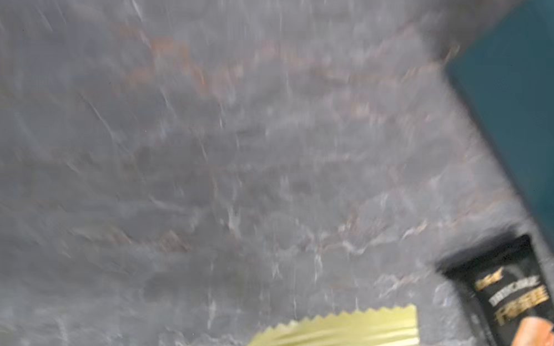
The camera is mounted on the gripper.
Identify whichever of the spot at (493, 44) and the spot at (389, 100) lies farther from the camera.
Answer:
spot at (389, 100)
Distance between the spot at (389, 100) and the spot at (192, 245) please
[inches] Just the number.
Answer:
4.8
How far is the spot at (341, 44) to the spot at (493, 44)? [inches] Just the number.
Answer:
2.8
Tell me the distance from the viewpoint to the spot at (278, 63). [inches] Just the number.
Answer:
7.7
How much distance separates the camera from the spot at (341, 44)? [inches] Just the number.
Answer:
7.9
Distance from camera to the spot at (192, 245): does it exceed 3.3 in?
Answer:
Yep.
